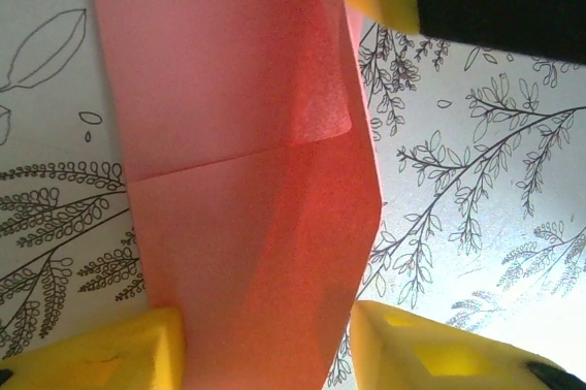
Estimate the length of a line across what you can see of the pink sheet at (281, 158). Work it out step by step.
Physical span ~ 6.2 cm
Opposite edges: (128, 186), (371, 143)
Apparent span = sqrt((371 - 128)**2 + (186 - 143)**2) = 247 px
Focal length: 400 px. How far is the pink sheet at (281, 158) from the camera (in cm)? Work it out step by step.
Depth = focal length * physical span / apparent span = 400 * 6.2 / 247 = 10.0 cm
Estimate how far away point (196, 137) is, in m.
0.092
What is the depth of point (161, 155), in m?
0.090
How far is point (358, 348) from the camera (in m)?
0.087
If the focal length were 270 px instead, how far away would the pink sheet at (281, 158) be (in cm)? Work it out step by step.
Depth = focal length * physical span / apparent span = 270 * 6.2 / 247 = 6.8 cm
